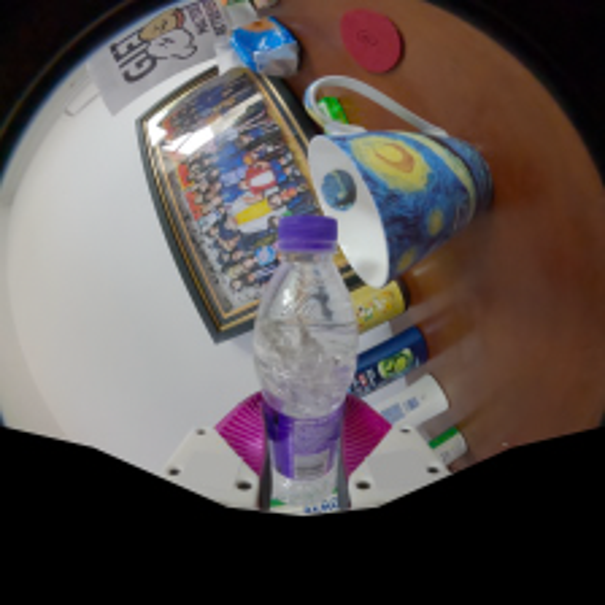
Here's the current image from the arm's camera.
Q: 0.06m: is the painted mug farther than that from the camera? Return JSON.
A: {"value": true}
Q: please estimate depth for point (x=158, y=244)
In m, please. Round it. Return JSON.
A: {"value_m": 0.45}
